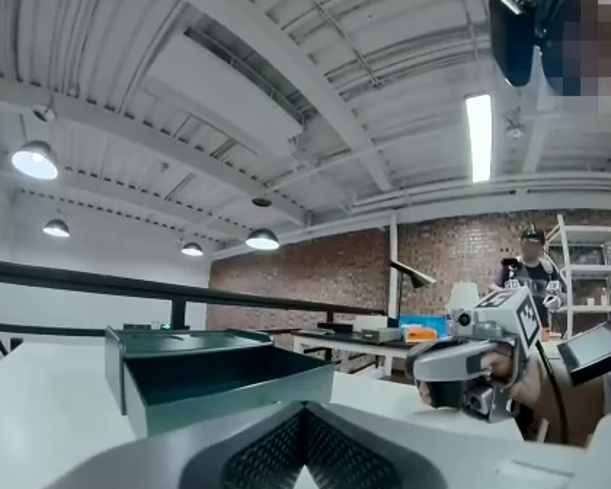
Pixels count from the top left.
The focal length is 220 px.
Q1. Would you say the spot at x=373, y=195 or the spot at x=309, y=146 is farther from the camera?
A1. the spot at x=373, y=195

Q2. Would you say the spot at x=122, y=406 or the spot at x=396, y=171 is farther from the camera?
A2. the spot at x=396, y=171

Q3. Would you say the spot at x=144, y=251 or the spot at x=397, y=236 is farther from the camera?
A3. the spot at x=144, y=251

